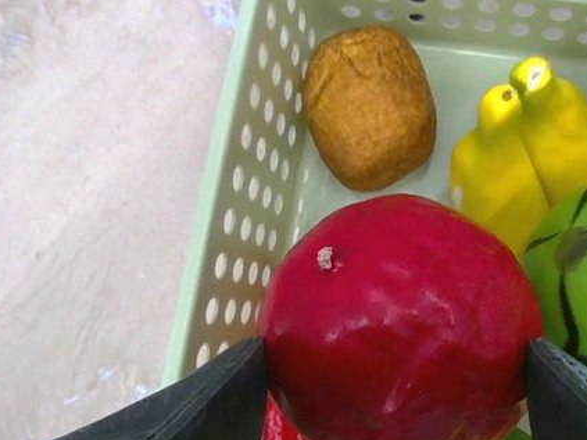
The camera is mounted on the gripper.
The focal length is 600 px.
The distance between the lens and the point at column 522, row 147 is 7.6 inches.
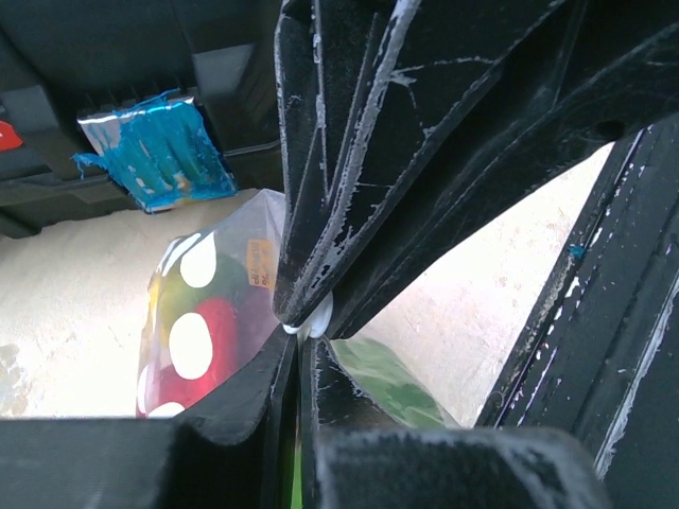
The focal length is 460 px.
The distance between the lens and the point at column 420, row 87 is 2.7 inches.
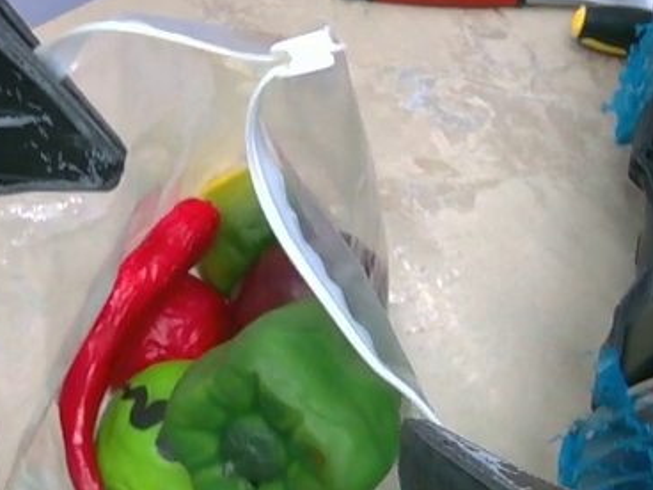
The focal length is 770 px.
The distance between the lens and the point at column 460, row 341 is 17.2 inches.
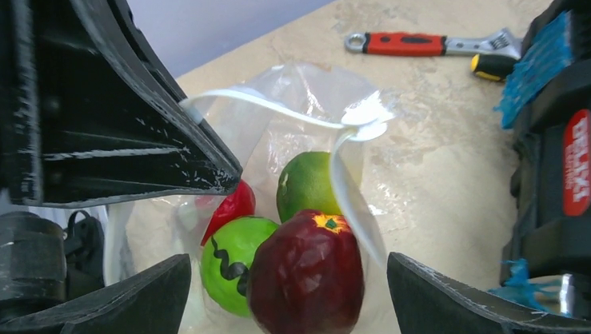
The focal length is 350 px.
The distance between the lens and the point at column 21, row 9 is 3.5 inches.
